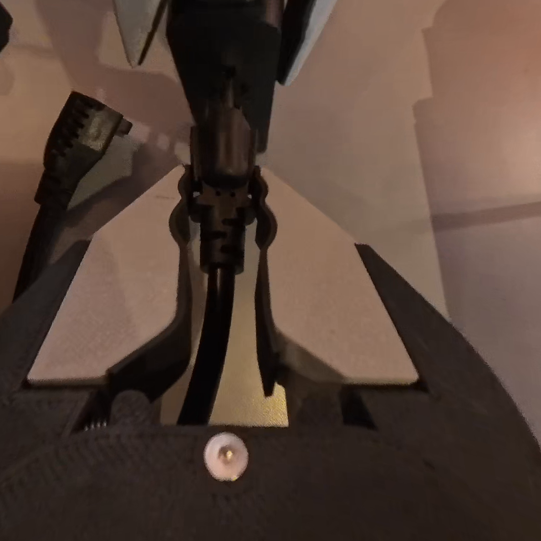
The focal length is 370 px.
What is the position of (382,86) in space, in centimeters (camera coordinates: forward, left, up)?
(24.7, -7.6, 13.0)

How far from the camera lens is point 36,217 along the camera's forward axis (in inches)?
7.08

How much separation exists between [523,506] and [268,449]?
0.034m

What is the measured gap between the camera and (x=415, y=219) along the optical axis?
244 mm

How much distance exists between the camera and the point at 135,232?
94 millimetres

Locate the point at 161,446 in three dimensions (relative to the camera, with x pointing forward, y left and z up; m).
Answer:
(0.054, 0.016, -0.023)

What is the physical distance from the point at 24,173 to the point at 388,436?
0.215 metres

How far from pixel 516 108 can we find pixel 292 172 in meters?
0.176

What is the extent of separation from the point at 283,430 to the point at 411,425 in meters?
0.021

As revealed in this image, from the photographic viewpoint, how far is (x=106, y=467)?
0.052 m

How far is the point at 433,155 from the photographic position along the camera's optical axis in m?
0.251

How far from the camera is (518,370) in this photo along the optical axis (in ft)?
0.823

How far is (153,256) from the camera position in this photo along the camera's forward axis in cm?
8.7

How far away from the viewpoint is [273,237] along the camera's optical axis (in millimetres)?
97

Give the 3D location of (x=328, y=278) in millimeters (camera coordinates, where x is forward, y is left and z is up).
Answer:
(88, -12, 0)

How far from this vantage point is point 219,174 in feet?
0.377

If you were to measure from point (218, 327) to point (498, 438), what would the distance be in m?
0.067
